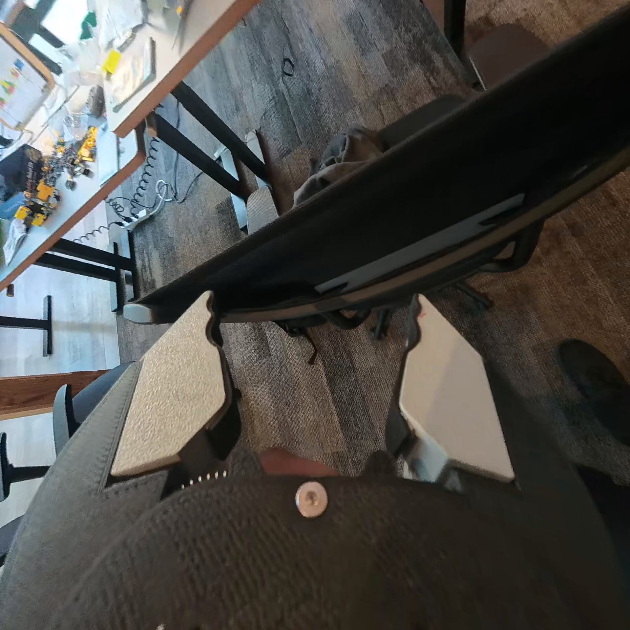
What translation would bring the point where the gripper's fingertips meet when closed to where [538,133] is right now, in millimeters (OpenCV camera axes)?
(144, -102, 18)

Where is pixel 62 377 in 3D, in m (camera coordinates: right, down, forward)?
(-1.411, 0.347, 1.477)

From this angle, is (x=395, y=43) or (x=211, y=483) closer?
(x=211, y=483)

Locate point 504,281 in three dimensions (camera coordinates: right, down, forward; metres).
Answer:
(0.678, -0.120, 0.946)

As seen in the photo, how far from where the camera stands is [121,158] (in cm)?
87.7

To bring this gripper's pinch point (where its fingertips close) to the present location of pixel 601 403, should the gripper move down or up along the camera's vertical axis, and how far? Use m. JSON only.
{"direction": "down", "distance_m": 0.272}

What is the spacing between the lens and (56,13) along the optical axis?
6.986ft

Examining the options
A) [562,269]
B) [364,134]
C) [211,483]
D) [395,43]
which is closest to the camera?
[211,483]

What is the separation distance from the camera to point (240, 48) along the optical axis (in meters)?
1.719

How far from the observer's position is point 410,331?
102 mm

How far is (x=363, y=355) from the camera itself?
3.723 ft

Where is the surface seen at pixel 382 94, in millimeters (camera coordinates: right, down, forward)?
(318, -1034, 1241)

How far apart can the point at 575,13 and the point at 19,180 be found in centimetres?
222.0

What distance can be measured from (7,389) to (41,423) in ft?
4.475

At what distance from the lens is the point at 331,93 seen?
4.483 ft

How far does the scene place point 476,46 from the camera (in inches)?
18.60

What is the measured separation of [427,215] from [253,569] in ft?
1.042

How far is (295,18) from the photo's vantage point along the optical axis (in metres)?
1.540

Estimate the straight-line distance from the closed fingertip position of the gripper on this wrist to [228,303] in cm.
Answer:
14.1

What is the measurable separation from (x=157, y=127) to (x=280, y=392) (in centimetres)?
127.9

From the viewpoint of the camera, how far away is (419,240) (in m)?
0.473

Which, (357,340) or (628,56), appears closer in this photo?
(628,56)

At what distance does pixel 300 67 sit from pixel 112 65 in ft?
3.519

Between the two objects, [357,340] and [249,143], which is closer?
[357,340]

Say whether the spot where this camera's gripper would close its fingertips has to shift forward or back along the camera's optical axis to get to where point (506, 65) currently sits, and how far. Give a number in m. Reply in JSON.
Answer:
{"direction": "forward", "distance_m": 0.292}

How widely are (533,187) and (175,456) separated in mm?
528

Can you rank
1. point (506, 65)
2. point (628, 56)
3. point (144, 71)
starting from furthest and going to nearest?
point (144, 71) → point (506, 65) → point (628, 56)
